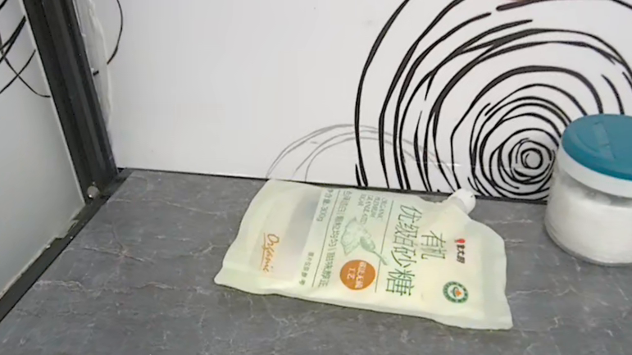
Which way should a wrist camera swing, right or left, to re-center its view from the teal lid to the white pouch?

left

Counting objects from the left edge of the photo, would the white pouch be counted before the teal lid?

yes

